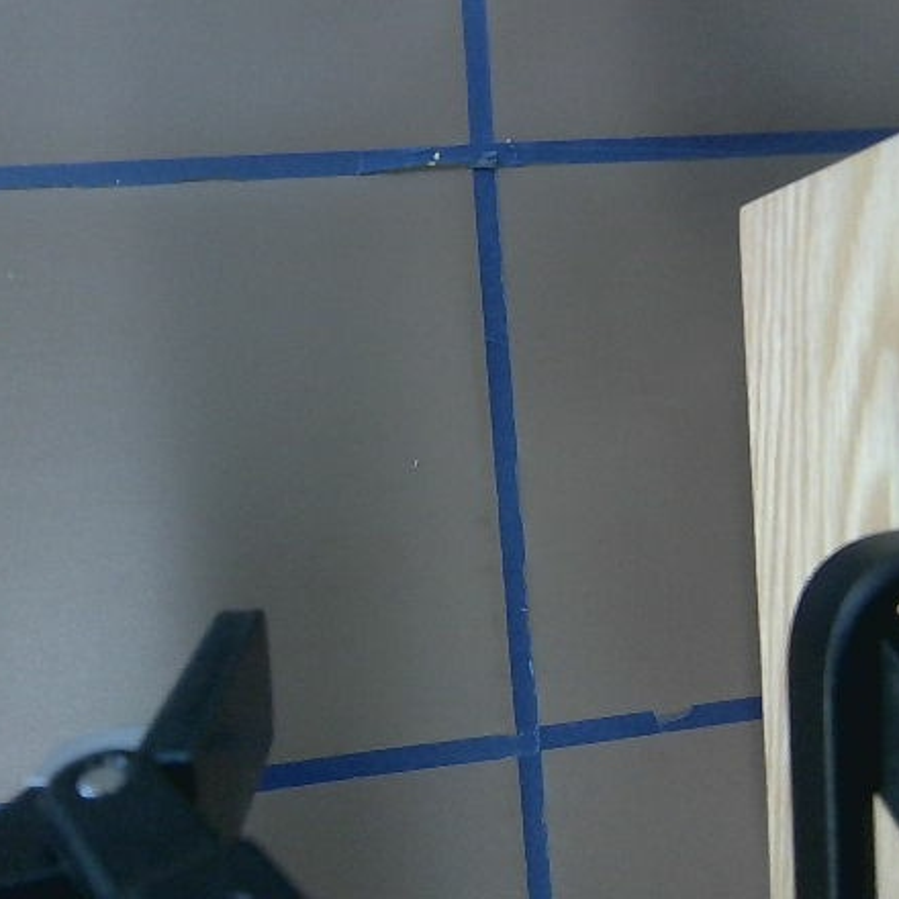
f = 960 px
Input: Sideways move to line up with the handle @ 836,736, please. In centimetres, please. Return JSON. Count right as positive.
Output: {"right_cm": 4.0}
